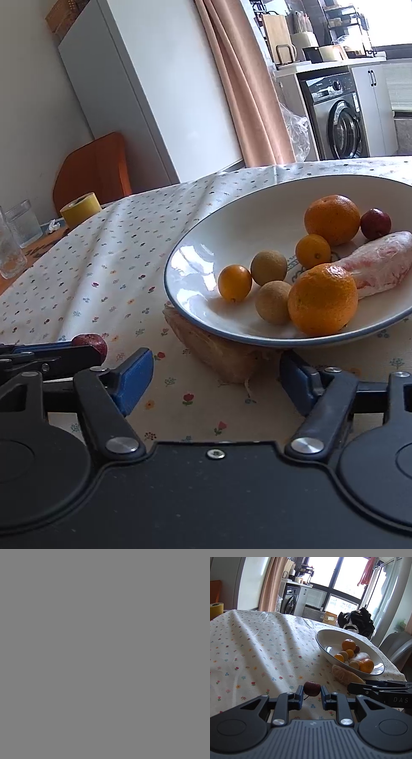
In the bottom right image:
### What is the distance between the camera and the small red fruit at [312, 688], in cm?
Roughly 14.0 cm from the viewpoint.

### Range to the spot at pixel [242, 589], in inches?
It's roughly 27.5 in from the lens.

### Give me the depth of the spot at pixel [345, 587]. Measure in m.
The camera is 2.304 m from the spot at pixel [345, 587].

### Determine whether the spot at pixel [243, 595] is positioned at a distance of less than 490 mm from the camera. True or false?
False.

